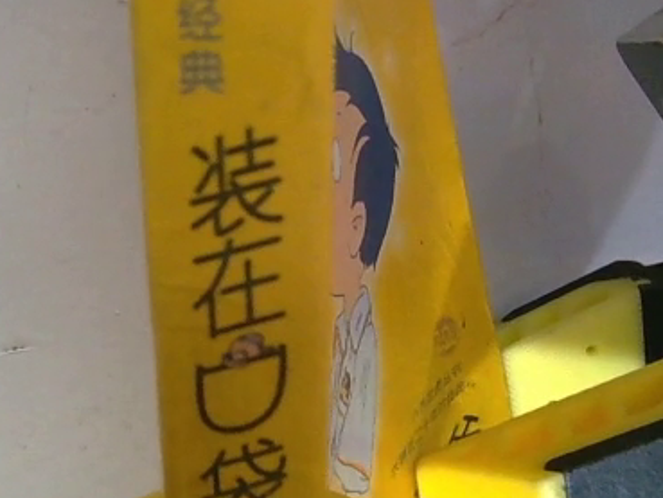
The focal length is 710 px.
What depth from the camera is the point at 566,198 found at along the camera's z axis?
0.239m

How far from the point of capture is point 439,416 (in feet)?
0.554

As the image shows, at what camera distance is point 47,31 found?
12.4 centimetres

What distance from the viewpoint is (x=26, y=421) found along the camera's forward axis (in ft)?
0.398

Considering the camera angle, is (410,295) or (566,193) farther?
(566,193)

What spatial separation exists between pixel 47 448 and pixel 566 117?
0.619 feet

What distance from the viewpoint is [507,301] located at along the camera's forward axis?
0.218m

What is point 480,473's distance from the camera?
5.56 inches

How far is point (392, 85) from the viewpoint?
0.508 ft

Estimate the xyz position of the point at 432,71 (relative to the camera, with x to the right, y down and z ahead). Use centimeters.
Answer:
(2.3, -4.2, 17.1)

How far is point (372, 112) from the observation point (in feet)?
0.483

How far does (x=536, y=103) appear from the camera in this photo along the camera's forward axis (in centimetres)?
22.8

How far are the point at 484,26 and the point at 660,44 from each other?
0.229 feet

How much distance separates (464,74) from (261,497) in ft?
0.558

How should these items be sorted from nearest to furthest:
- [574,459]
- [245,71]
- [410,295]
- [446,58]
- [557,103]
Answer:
[245,71] < [574,459] < [410,295] < [446,58] < [557,103]

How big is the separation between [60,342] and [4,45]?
0.054m

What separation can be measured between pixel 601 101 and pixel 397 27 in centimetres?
12.1

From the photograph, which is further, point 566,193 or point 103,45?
point 566,193

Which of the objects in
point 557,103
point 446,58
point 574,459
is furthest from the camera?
point 557,103

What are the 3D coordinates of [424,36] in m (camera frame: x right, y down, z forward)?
(0.021, -0.049, 0.170)

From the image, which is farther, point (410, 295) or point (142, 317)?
point (410, 295)

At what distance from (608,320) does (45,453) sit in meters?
0.138

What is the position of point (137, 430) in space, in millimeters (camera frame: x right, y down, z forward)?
(-39, 36, 137)
